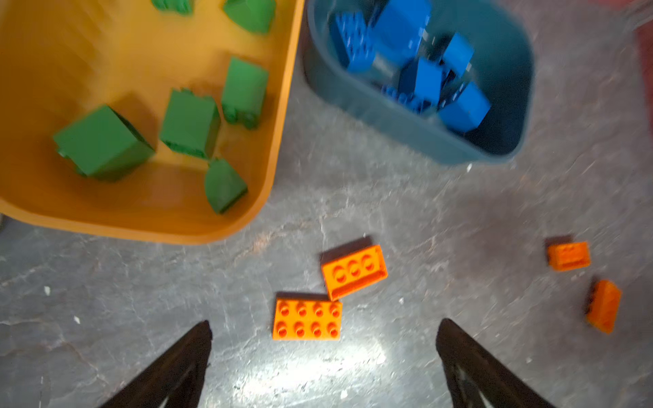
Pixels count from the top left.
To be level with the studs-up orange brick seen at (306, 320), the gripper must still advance 8.4 cm.
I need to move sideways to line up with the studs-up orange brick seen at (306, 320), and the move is 1.4 cm to the left.
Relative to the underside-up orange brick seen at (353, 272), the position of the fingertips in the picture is lower.
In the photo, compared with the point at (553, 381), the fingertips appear higher.
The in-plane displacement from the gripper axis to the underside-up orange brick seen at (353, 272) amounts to 3.2 cm to the right and 7.7 cm down.
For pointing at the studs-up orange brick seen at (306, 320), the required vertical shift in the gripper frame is down.
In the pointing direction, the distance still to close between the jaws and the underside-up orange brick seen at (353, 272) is 11.7 cm.
